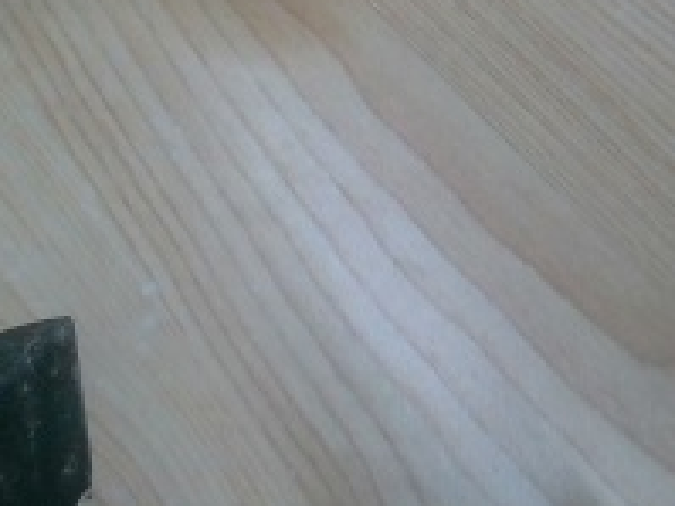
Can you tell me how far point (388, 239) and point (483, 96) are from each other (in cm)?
4.6

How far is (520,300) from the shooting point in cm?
15.5

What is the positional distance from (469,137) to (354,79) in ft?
0.108

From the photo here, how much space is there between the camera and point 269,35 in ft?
0.637

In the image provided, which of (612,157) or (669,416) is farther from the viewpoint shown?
(612,157)

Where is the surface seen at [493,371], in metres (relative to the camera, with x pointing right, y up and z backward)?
(0.032, -0.024, -0.148)

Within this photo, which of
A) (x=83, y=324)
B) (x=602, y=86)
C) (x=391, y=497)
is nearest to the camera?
(x=391, y=497)

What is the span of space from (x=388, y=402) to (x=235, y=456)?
1.26 inches

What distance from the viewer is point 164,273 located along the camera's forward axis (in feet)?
0.536

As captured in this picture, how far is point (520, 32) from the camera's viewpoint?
0.189 meters

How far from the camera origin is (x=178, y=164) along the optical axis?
0.177 metres

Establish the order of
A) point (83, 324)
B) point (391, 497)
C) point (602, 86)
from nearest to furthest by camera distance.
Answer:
1. point (391, 497)
2. point (83, 324)
3. point (602, 86)

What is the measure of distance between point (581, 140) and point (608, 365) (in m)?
0.055

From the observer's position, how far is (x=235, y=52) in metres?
0.192

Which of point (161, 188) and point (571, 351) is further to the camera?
point (161, 188)

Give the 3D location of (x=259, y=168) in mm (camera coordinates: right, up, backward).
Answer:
(-18, 20, -175)

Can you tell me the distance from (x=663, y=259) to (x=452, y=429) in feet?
0.196

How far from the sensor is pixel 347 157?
17.5 centimetres

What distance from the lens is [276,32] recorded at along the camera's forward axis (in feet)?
0.638

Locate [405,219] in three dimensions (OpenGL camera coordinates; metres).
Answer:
(0.015, 0.007, -0.166)

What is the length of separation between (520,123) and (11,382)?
5.23 inches

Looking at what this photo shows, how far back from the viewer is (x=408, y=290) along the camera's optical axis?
0.517 feet
